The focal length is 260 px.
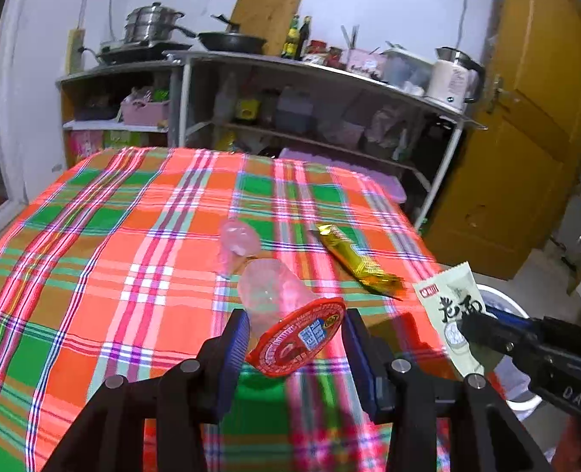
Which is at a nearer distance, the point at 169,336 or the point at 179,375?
the point at 179,375

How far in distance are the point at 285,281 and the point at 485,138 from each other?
1.164 metres

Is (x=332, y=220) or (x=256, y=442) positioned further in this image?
(x=332, y=220)

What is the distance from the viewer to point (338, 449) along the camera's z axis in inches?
4.99

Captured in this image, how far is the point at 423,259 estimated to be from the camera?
1.041 feet

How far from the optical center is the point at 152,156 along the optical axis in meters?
0.407

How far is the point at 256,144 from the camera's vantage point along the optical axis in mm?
1239

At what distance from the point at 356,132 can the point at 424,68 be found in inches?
17.27

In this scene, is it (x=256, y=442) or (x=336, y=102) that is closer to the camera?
(x=256, y=442)

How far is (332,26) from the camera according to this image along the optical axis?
0.940 metres

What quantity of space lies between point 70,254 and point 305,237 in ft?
0.889

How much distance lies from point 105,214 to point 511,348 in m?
0.405

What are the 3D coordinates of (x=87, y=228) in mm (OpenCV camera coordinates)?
(-239, -12, 243)

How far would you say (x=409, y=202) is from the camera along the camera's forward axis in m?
1.177

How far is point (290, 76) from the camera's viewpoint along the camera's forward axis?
1039mm

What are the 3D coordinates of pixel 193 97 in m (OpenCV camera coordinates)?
(-0.394, -0.562, 0.907)

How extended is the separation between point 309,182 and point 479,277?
1.334m

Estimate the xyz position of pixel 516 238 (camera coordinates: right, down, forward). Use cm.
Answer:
(126.1, -0.3, 106.8)

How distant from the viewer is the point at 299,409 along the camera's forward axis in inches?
5.85

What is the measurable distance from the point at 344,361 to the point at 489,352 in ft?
0.361

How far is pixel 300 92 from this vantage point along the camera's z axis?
103.5 cm

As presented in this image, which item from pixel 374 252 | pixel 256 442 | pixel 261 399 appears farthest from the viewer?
pixel 374 252

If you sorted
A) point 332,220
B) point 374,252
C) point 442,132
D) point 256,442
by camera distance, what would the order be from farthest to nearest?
point 442,132 → point 332,220 → point 374,252 → point 256,442
